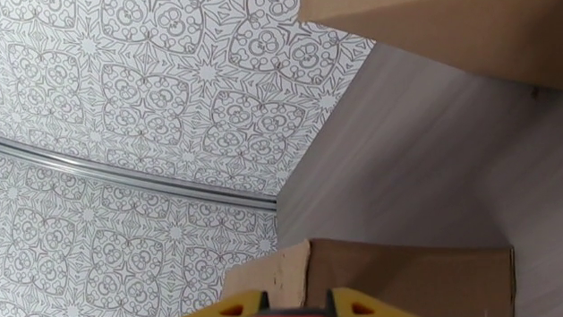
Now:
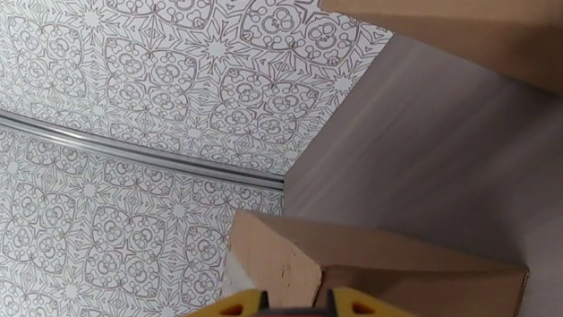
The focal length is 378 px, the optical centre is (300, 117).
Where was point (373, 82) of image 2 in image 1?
[355, 96]
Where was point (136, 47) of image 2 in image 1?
[131, 72]
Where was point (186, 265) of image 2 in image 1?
[185, 285]
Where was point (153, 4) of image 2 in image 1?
[147, 30]
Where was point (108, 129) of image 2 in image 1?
[105, 155]
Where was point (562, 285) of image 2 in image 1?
[539, 253]
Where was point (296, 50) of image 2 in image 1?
[282, 71]
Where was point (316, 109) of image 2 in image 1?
[303, 128]
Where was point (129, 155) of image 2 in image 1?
[126, 180]
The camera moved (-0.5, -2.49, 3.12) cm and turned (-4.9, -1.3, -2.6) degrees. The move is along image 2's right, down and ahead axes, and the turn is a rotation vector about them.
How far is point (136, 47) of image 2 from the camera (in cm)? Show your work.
Match in image 1: (131, 72)
Lens distortion: too large to triangulate
Depth by eye ≈ 54.3 cm
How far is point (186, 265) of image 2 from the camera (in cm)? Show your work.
Match in image 1: (185, 285)
Lens distortion: too large to triangulate
Depth by eye ≈ 69.3 cm
